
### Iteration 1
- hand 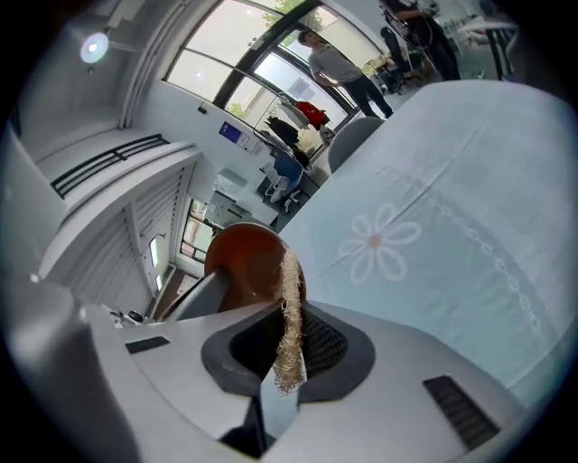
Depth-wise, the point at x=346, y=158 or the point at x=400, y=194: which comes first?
the point at x=400, y=194
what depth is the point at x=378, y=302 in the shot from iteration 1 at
17.0 centimeters

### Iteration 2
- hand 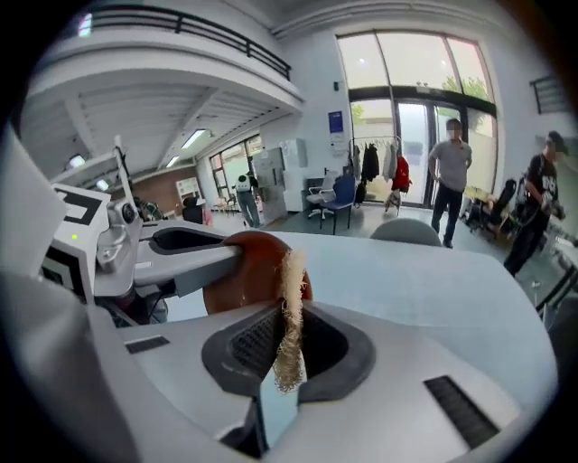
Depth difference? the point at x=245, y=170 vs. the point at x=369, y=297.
398.9 centimeters
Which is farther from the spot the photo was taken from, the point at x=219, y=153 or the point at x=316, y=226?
the point at x=219, y=153
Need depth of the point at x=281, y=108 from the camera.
261.1 centimeters
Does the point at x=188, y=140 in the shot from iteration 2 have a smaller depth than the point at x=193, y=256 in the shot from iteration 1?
yes
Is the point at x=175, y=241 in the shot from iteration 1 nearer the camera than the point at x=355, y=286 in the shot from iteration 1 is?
no
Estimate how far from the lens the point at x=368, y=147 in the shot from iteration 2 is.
229.4 centimeters
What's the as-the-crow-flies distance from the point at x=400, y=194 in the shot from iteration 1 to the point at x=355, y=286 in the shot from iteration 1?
19.3 centimeters
